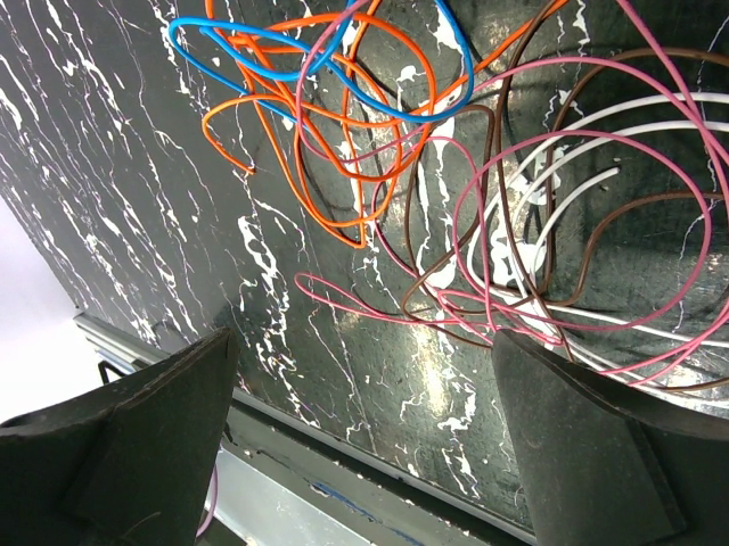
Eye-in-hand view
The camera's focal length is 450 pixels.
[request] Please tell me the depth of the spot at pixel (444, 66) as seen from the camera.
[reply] Approx. 15.1 centimetres.
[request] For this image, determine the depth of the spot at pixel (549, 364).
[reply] Approx. 10.7 centimetres.
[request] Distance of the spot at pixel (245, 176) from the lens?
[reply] Approx. 25.2 centimetres.
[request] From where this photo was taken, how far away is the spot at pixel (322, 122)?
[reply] Approx. 19.7 centimetres.
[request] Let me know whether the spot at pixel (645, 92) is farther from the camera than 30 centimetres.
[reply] No.
